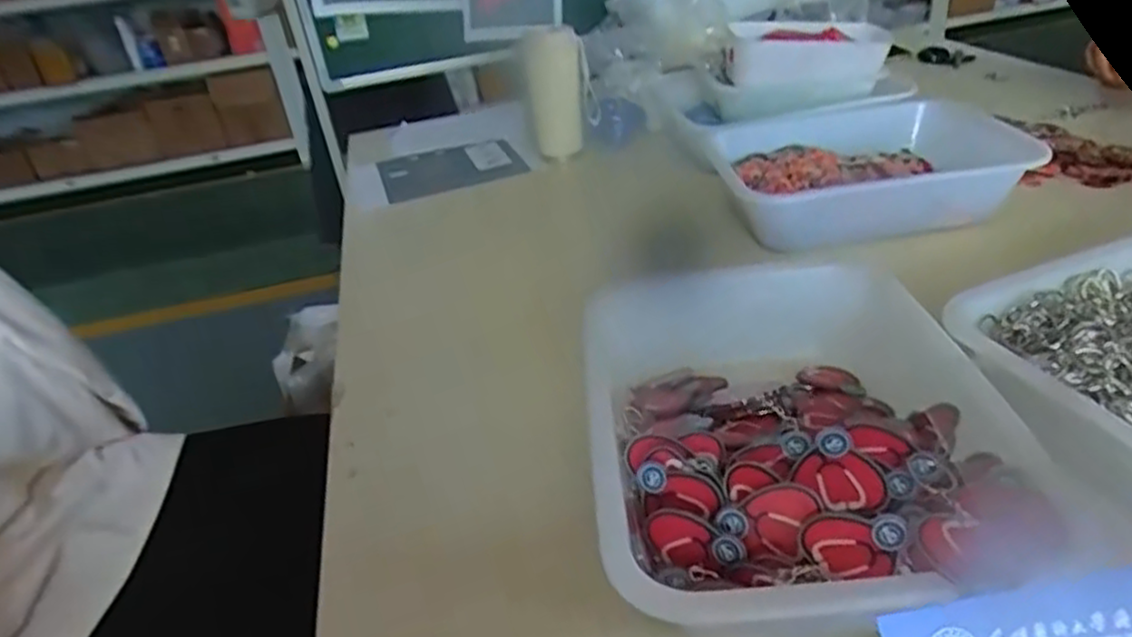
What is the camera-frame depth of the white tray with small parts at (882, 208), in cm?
84.7
